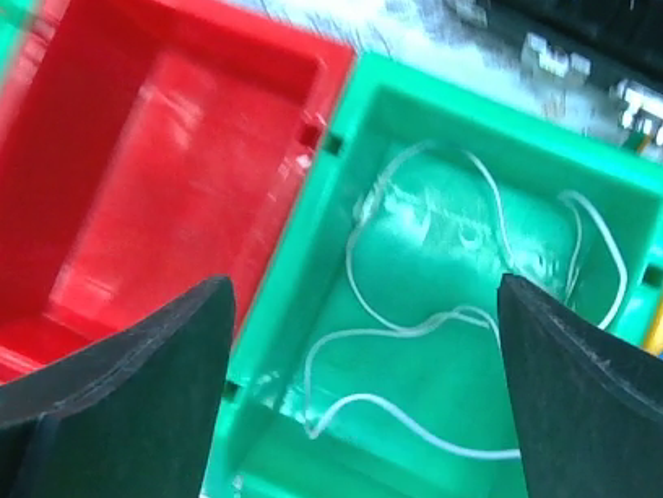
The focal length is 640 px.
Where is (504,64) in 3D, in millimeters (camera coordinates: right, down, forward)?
(79, -84, 283)

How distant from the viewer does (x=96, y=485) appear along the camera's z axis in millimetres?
80

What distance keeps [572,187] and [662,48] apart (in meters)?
0.085

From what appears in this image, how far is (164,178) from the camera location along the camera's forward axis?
0.306 m

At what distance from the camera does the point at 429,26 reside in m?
0.290

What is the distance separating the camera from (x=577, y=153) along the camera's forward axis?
0.201m

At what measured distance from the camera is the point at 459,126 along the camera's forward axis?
221 millimetres

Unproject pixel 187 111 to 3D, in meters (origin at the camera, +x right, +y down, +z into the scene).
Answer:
(-0.068, -0.066, 0.305)

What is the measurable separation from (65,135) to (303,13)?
12.1cm

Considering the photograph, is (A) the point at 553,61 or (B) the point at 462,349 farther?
(B) the point at 462,349

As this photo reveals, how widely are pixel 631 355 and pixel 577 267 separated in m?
0.188

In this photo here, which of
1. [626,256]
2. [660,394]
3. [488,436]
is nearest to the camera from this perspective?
[660,394]

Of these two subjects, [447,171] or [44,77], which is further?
[447,171]

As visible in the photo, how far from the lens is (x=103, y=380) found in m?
0.088

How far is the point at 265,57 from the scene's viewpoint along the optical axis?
9.47 inches

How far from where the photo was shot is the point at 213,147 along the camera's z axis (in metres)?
0.303

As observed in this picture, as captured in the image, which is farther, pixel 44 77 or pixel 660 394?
pixel 44 77

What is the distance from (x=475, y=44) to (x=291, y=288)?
0.150 metres

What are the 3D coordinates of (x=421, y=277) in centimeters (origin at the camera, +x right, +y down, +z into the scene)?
(4.0, 1.2, 28.4)

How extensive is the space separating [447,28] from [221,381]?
211 millimetres

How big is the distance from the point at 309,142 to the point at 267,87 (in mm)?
84

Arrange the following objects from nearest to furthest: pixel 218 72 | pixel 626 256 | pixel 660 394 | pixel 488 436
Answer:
pixel 660 394 < pixel 626 256 < pixel 488 436 < pixel 218 72

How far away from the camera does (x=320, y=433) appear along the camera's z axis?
0.950 feet
